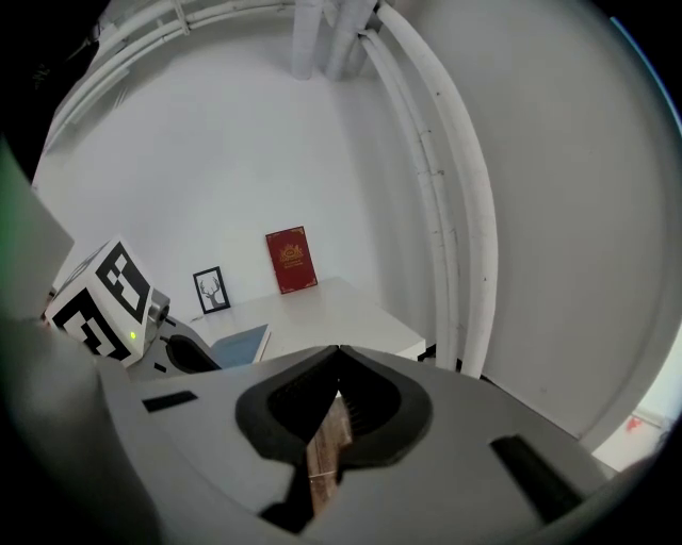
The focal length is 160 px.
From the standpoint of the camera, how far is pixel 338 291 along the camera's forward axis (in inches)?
21.83

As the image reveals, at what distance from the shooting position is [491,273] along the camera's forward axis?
1.209 feet

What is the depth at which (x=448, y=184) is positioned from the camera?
0.432 m

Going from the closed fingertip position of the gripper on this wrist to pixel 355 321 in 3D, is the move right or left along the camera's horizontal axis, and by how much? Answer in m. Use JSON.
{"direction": "right", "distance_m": 0.036}

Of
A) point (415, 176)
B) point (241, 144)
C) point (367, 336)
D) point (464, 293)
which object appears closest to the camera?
point (367, 336)

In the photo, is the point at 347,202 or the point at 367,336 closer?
the point at 367,336

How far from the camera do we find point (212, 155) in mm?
573

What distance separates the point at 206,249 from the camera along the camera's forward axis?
2.062 feet

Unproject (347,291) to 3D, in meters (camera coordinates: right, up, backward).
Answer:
(0.022, -0.073, -0.530)

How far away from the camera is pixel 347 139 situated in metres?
0.723

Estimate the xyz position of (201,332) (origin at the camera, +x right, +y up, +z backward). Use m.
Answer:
(-0.455, -0.208, -0.409)

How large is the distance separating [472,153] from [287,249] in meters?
0.744

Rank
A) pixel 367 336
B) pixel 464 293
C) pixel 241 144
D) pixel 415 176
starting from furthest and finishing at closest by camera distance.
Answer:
pixel 415 176 > pixel 241 144 > pixel 464 293 > pixel 367 336

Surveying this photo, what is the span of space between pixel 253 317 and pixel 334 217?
21.79 inches

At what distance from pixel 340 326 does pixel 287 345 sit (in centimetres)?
11.0

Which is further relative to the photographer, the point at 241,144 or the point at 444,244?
the point at 241,144

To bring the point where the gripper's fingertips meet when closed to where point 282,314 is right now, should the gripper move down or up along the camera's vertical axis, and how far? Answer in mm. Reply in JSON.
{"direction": "down", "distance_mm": 79}

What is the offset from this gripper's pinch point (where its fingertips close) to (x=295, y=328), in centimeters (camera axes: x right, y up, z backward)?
(-9.5, -8.1, -23.7)

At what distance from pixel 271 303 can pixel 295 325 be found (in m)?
0.267

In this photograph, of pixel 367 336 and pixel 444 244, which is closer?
pixel 367 336

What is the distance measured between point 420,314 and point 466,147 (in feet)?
2.897

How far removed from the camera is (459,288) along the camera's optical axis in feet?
1.672

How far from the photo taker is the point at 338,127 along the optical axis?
2.302 feet

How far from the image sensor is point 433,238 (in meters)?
0.559

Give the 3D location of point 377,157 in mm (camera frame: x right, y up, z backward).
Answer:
(200, 616, -769)

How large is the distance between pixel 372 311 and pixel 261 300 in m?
0.520

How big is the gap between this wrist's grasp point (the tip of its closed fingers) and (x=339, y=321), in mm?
233
